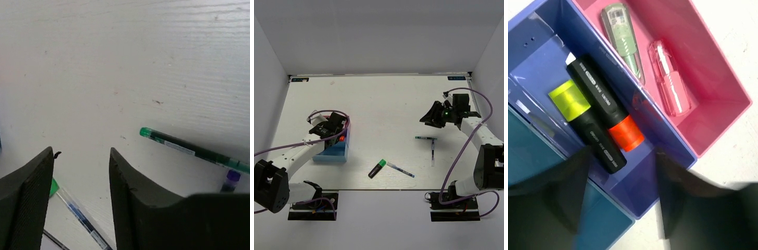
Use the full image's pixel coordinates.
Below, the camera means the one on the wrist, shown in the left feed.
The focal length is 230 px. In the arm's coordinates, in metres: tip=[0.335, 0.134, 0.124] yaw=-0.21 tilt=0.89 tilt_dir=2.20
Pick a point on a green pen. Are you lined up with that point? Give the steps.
Green pen: pixel (203, 152)
Where the gripper would land if lowered vertically: (163, 115)
Gap right in the image ≈ 0.044 m
Gap up in the image ≈ -0.024 m
Image right, in the arm's axes = (cos(yaw), sin(yaw)) = (cos(-0.21), sin(-0.21)) = (0.978, -0.208)
Image up, in the arm's axes = (-sin(yaw), cos(yaw)) = (0.208, 0.978)
Move = gap right × image right + gap up × image up = 0.044 × (0.978, -0.208) + (-0.024) × (0.208, 0.978) = (0.038, -0.033) m
New position = tip + move = (0.335, 0.134) + (0.038, -0.033) = (0.373, 0.101) m
Length of the move = √(0.038² + (-0.033)²) = 0.050 m
Lined up (within 0.02 m)? 0.050 ≥ 0.02, so no
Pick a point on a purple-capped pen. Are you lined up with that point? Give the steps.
Purple-capped pen: pixel (230, 179)
Where the gripper would land if lowered vertically: (163, 115)
Gap right in the image ≈ 0.068 m
Gap up in the image ≈ -0.042 m
Image right, in the arm's axes = (cos(yaw), sin(yaw)) = (cos(-0.21), sin(-0.21)) = (0.978, -0.208)
Image up, in the arm's axes = (-sin(yaw), cos(yaw)) = (0.208, 0.978)
Move = gap right × image right + gap up × image up = 0.068 × (0.978, -0.208) + (-0.042) × (0.208, 0.978) = (0.058, -0.055) m
New position = tip + move = (0.335, 0.134) + (0.058, -0.055) = (0.393, 0.079) m
Length of the move = √(0.058² + (-0.055)²) = 0.080 m
Lined up (within 0.02 m)? 0.080 ≥ 0.02, so no
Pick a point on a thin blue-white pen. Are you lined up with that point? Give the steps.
Thin blue-white pen: pixel (85, 220)
Where the gripper would land if lowered vertically: (163, 115)
Gap right in the image ≈ -0.105 m
Gap up in the image ≈ -0.192 m
Image right, in the arm's axes = (cos(yaw), sin(yaw)) = (cos(-0.21), sin(-0.21)) = (0.978, -0.208)
Image up, in the arm's axes = (-sin(yaw), cos(yaw)) = (0.208, 0.978)
Move = gap right × image right + gap up × image up = -0.105 × (0.978, -0.208) + (-0.192) × (0.208, 0.978) = (-0.143, -0.166) m
New position = tip + move = (0.335, 0.134) + (-0.143, -0.166) = (0.192, -0.032) m
Length of the move = √((-0.143)² + (-0.166)²) = 0.219 m
Lined up (within 0.02 m)? 0.219 ≥ 0.02, so no
